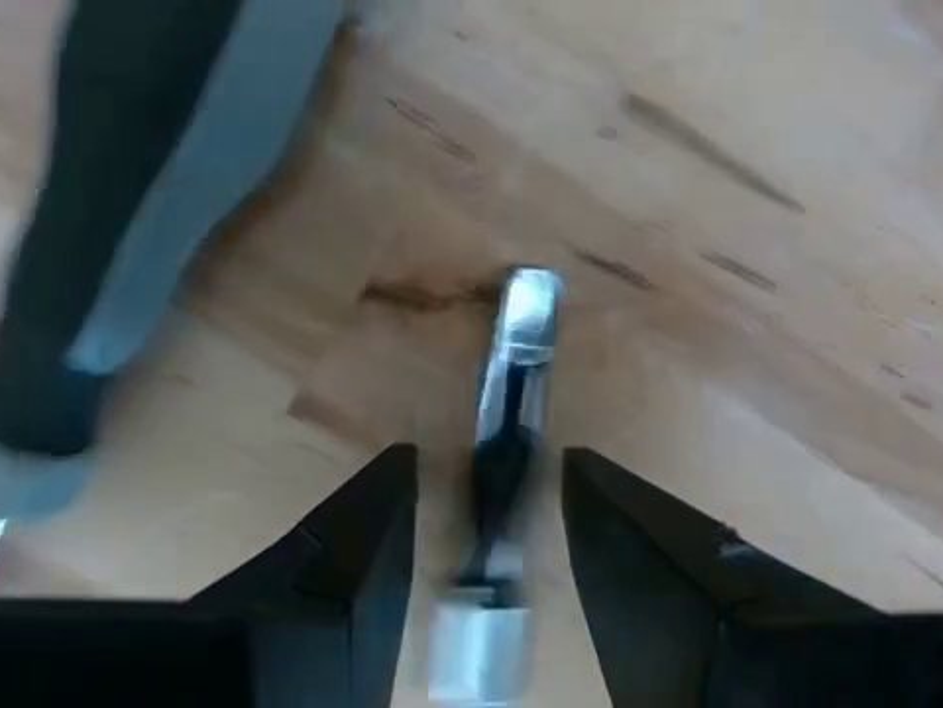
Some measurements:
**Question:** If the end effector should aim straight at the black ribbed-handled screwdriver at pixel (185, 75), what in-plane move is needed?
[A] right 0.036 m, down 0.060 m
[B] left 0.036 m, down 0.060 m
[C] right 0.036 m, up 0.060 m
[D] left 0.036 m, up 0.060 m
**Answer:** D

